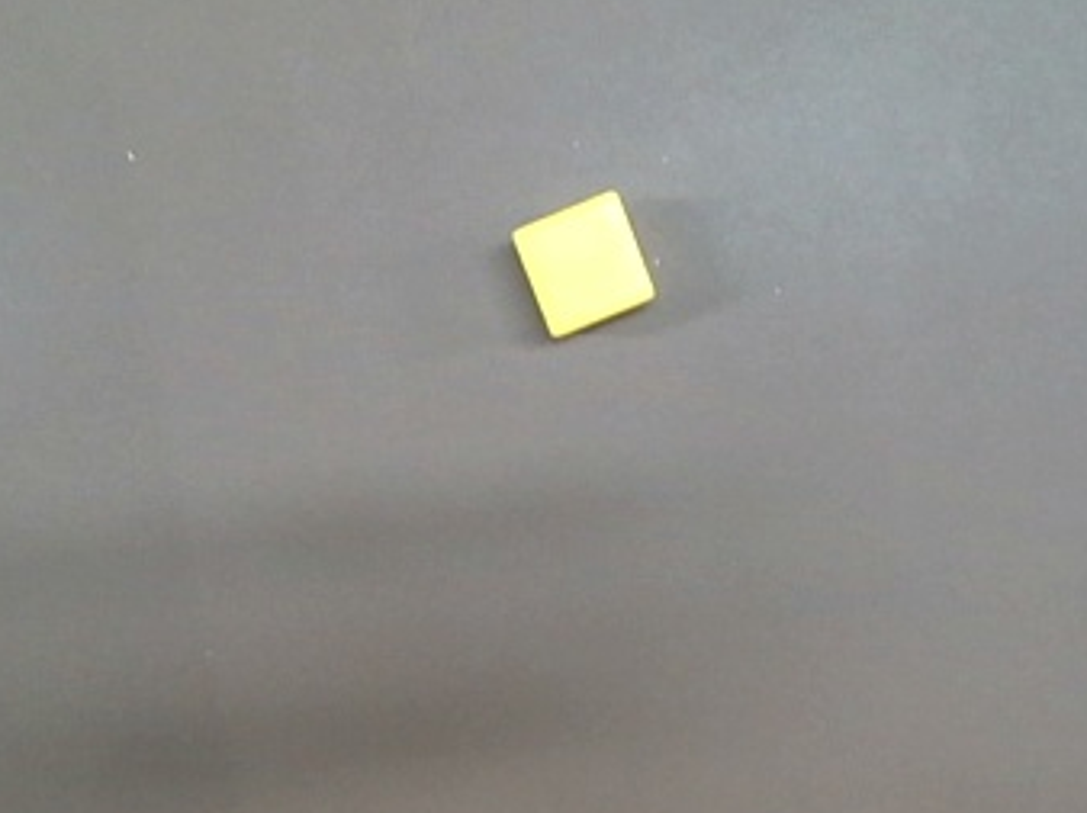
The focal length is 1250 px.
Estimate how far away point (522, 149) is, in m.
0.581
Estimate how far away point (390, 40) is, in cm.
57.2
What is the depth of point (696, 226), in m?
0.586
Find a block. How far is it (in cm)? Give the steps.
Location: (580, 265)
Opposite edges: (562, 209), (606, 323)
Span in pixels = √((606 - 562)² + (323 - 209)²) = 122 px
Actual span ≈ 5.3 cm
Distance from the camera = focal length · actual span / span in pixels = 1250 · 5.3 / 122 = 54.3 cm
